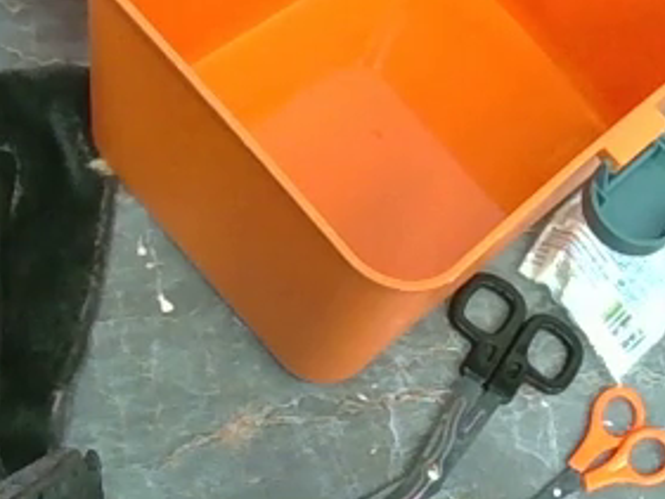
Tell me the distance from the camera to pixel column 564, row 292.
[A] 17.1 inches
[B] 103.6 inches
[C] 56.9 inches
[D] 31.2 inches
A
Could you tell me how far apart pixel column 152, row 452 and pixel column 462, row 17 really are?
[A] 17.4 inches
[B] 5.6 inches
[C] 9.9 inches
[D] 30.9 inches
C
Which is nearer in depth, pixel column 597, row 53 or pixel column 13, row 320?
[A] pixel column 597, row 53
[B] pixel column 13, row 320
B
how far away is pixel column 576, row 95 from pixel column 564, row 292
[A] 2.4 inches
[B] 0.8 inches
[C] 1.4 inches
[D] 4.2 inches
D
Does pixel column 462, row 17 appear deeper in the image than pixel column 152, row 452?
[A] Yes
[B] No
A
